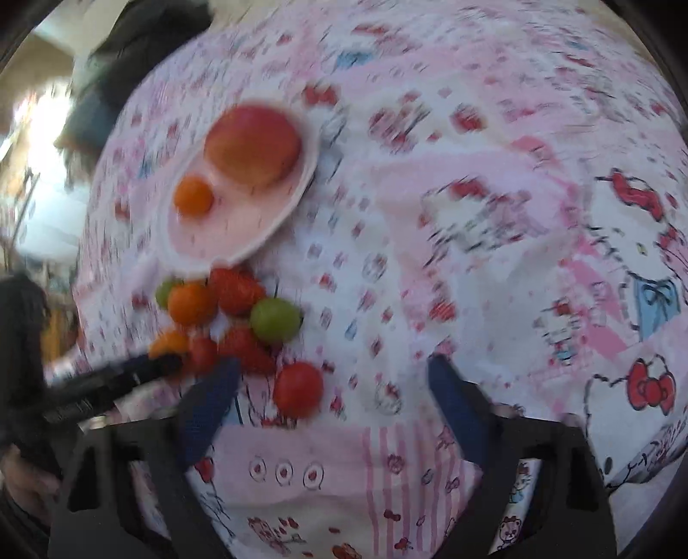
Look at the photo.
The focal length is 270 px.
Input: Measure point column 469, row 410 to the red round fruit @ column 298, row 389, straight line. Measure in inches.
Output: Approximately 3.8 inches
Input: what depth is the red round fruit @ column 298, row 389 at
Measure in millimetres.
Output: Approximately 141 millimetres
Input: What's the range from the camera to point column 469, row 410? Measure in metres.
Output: Approximately 0.072 metres
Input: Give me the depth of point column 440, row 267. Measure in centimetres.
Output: Approximately 14.0 centimetres
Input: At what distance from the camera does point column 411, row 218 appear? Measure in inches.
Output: Approximately 6.2 inches
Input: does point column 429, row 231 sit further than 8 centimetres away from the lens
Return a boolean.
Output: True
